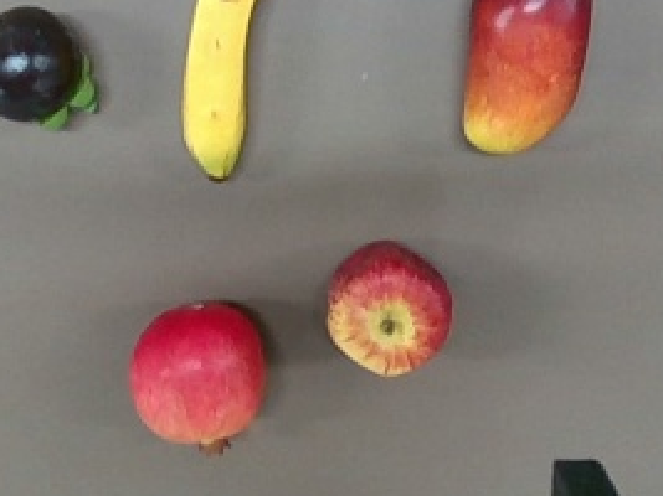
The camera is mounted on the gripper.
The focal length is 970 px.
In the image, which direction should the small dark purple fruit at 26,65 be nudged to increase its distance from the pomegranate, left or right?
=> left
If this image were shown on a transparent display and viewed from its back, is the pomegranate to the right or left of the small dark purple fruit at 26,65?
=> left
